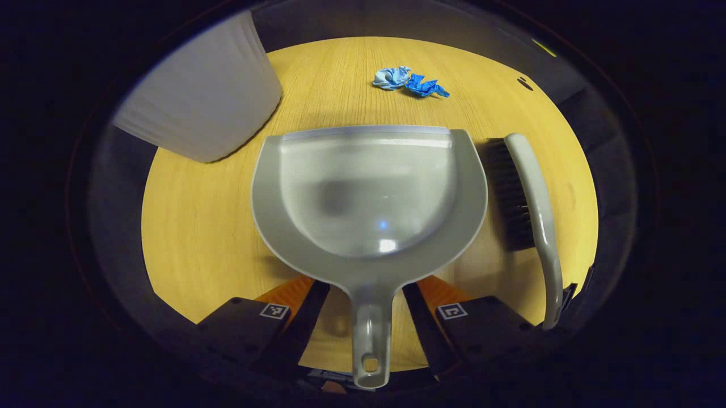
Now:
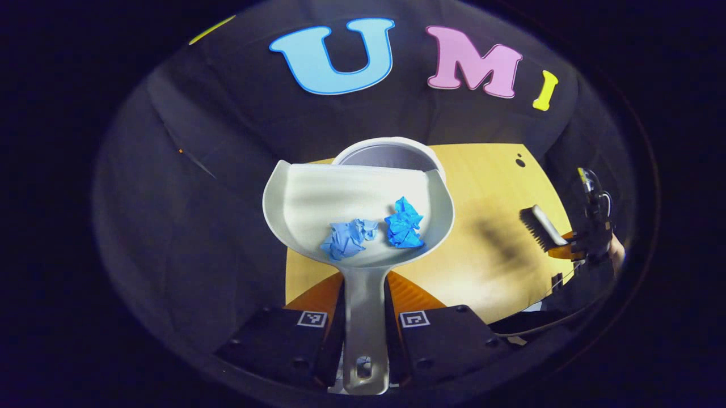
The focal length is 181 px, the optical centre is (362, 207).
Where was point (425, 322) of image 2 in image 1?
on the gripper
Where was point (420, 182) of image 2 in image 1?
moved
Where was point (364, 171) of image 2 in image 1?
moved
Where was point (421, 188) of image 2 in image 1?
moved
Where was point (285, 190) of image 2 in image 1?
moved
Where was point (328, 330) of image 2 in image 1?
on the gripper
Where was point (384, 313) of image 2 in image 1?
on the gripper
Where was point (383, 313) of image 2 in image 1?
on the gripper
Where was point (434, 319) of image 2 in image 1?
on the gripper
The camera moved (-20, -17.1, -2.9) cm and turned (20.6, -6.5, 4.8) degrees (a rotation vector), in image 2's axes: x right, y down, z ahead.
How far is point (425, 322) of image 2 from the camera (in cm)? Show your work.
Same point in image 1: it moves with the camera, so can't triangulate
Depth ≈ 6.3 cm
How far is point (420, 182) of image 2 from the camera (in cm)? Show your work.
Same point in image 1: it moved, so can't triangulate
Depth ≈ 16.6 cm
